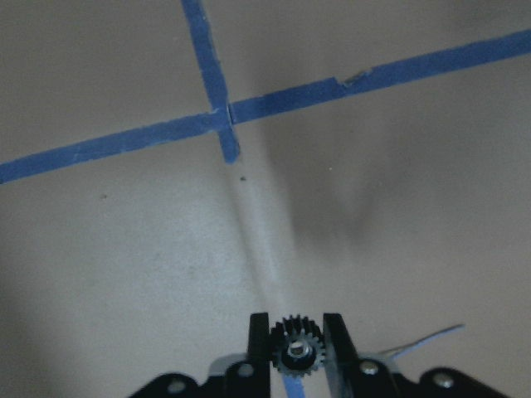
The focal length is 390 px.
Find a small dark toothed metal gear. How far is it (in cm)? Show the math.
Location: (297, 343)
Endpoints: (295, 317), (300, 376)
Size in pixels = √((300 - 295)² + (376 - 317)²) = 59 px
True size ≈ 2.1 cm
Distance from the camera = focal length × true size / size in pixels = 390 × 2.1 / 59 = 13.9 cm
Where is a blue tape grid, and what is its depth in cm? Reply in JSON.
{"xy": [226, 115], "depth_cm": 18.3}
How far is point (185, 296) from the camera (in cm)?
21.1
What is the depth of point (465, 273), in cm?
19.8
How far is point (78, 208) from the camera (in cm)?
20.0
